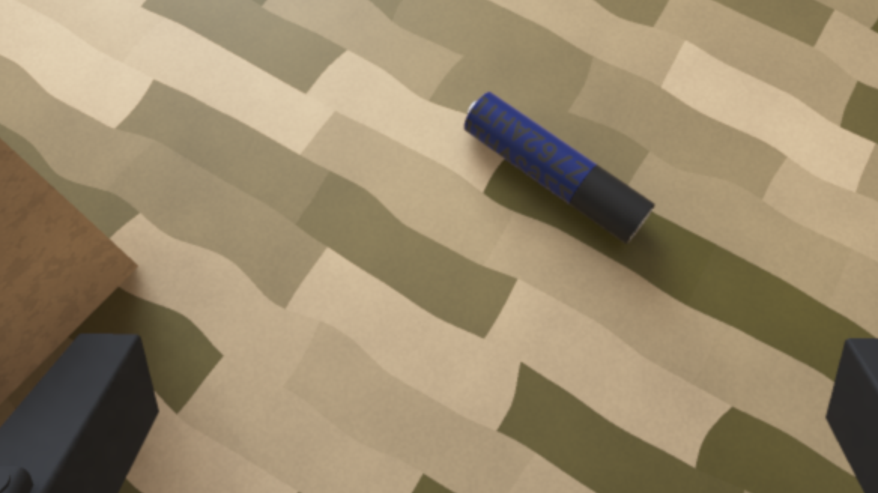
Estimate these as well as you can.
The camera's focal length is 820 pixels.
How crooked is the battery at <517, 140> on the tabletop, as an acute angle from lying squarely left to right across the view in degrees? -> 39
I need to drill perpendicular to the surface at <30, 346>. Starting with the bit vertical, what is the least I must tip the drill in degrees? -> 90
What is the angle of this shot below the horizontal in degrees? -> 70
